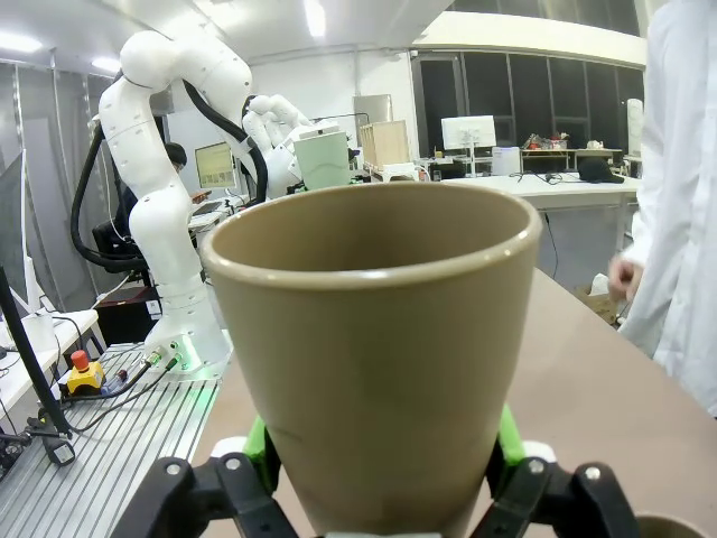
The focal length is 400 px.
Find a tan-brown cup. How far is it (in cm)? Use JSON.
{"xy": [374, 299], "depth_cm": 6.2}
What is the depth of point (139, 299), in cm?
205.4
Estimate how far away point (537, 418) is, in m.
0.404
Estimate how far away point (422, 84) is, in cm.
593.6
